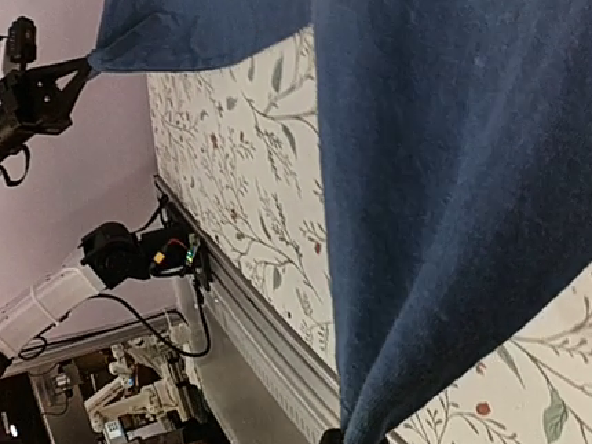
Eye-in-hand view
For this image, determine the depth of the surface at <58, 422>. about 100.6 centimeters
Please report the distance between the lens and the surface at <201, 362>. about 92.2 centimeters
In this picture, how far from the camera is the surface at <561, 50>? about 10.6 centimeters
